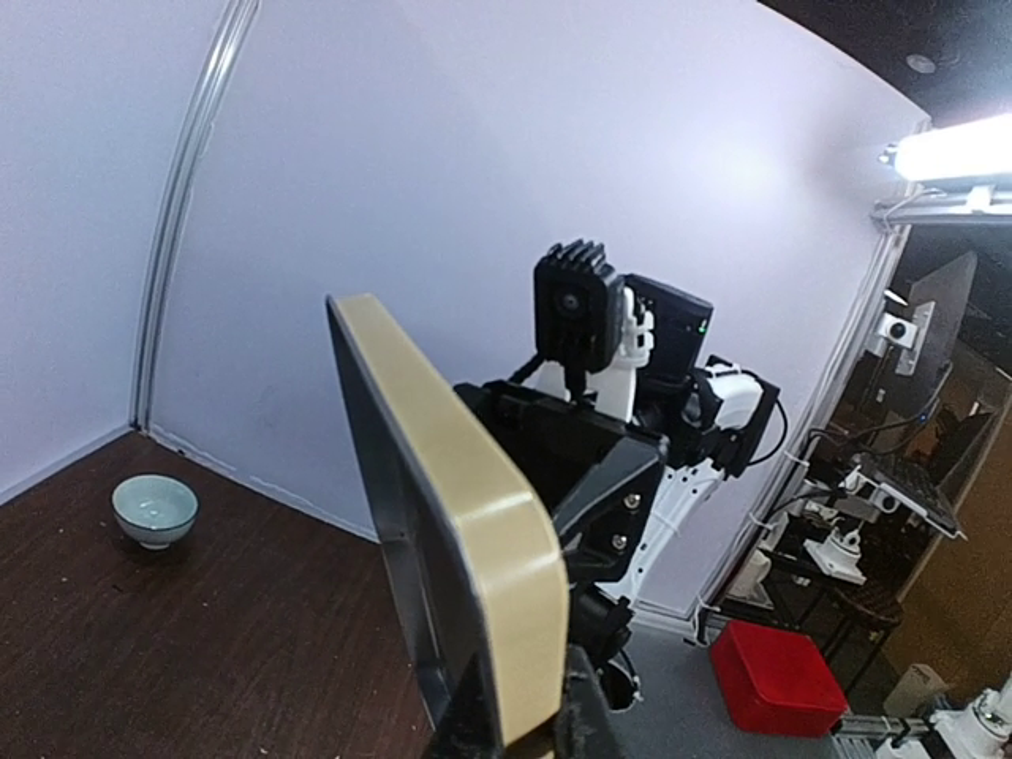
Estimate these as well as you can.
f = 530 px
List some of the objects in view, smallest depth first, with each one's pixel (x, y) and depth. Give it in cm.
1. light green bowl: [155, 511]; 55.8 cm
2. red box: [777, 682]; 61.6 cm
3. stool: [870, 606]; 139.0 cm

